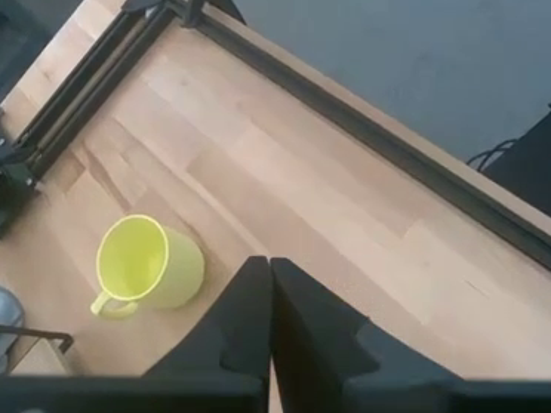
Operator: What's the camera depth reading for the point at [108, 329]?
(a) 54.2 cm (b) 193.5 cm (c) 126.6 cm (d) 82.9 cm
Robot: a
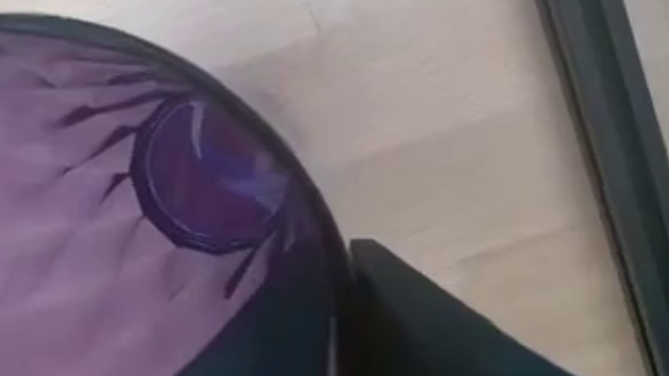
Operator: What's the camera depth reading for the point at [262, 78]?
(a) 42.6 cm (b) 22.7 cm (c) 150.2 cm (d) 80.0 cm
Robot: b
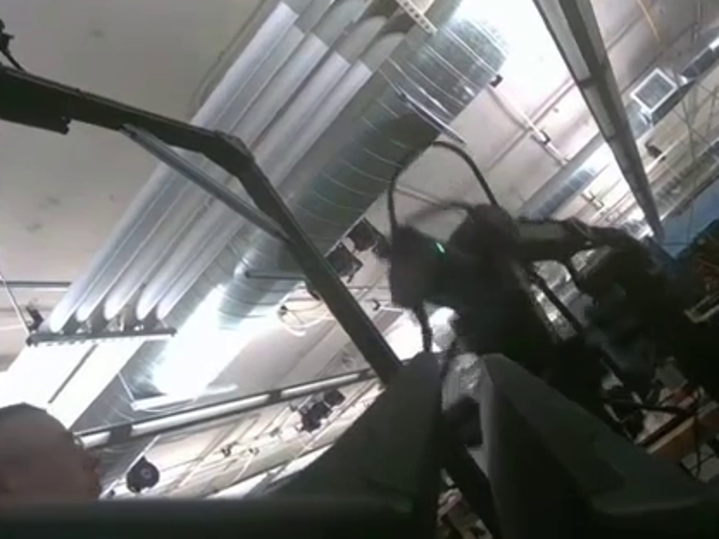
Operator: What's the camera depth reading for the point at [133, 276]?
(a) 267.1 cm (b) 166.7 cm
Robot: a
